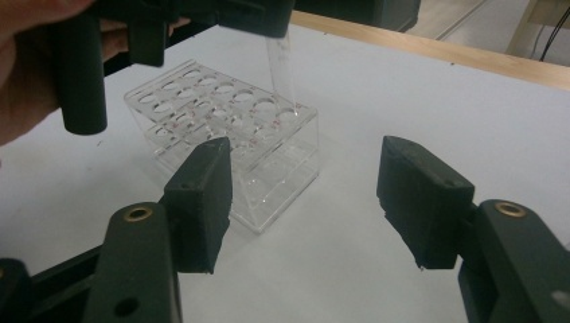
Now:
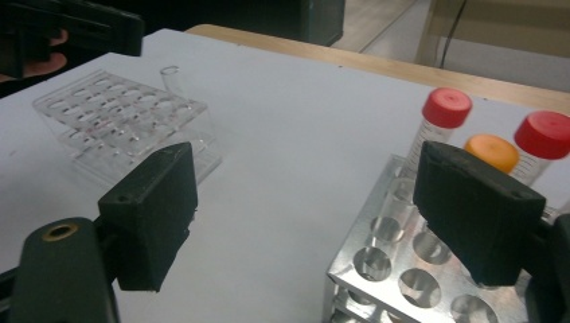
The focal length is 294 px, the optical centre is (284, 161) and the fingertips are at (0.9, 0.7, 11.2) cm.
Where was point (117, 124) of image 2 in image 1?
[212, 127]
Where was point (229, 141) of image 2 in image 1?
[326, 151]
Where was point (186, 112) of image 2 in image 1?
[292, 118]
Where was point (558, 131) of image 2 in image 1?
out of view
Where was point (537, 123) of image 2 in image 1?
out of view
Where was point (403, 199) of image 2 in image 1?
out of view
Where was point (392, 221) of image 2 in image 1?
out of view
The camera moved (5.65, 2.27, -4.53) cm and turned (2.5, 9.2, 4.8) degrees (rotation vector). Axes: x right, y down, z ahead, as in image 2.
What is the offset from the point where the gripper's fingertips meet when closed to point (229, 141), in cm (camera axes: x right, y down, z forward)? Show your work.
In image 1: (326, 151)
Lens distortion: small
Corrected for the turn = (326, 151) rotated by (-2.5, -9.2, -4.8) degrees = (278, 162)
Parallax in x = 278 - 229 = 49 px
Pixels from centre = 278 - 284 = -6 px
Depth = (focal length * move right - pixels from centre * move ahead) / parallax = (294 * 5.65 - (-6) * (-4.53)) / 49 = (1661.1 - 27.18) / 49 = 1633.92 / 49 = 33.3 cm
Right of the camera = (x - centre x) * depth / focal length = (229 - 284) * 33.3 / 294 = -6.2 cm
Down from the camera = (y - centre y) * depth / focal length = (141 - 161) * 33.3 / 294 = -2.3 cm
From the fingertips = (right, down, depth) - fingertips = (-6.2, -2.3, 33.3) - (0.9, 0.7, 11.2) = (-7.1, -3.0, 22.1) cm
Between the fingers? no
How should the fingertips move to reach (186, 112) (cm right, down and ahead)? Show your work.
In image 1: (292, 118)
Lens distortion: small
Corrected for the turn = (292, 118) rotated by (-2.5, -9.2, -4.8) degrees = (242, 132)
Parallax in x = 242 - 186 = 56 px
Pixels from centre = 242 - 284 = -42 px
Depth = (focal length * move right - pixels from centre * move ahead) / parallax = (294 * 5.65 - (-42) * (-4.53)) / 56 = (1661.1 - 190.26) / 56 = 1470.84 / 56 = 26.3 cm
Right of the camera = (x - centre x) * depth / focal length = (186 - 284) * 26.3 / 294 = -8.8 cm
Down from the camera = (y - centre y) * depth / focal length = (112 - 161) * 26.3 / 294 = -4.4 cm
From the fingertips = (right, down, depth) - fingertips = (-8.8, -4.4, 26.3) - (0.9, 0.7, 11.2) = (-9.7, -5.1, 15.1) cm
Between the fingers? no
